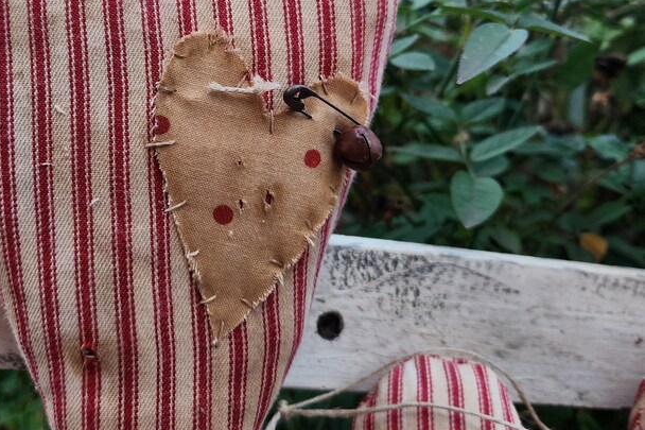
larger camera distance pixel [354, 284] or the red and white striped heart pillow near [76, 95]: Pixel [354, 284].
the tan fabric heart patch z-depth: 25.4 centimeters.
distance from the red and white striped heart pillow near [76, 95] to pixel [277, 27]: 5.3 centimeters.
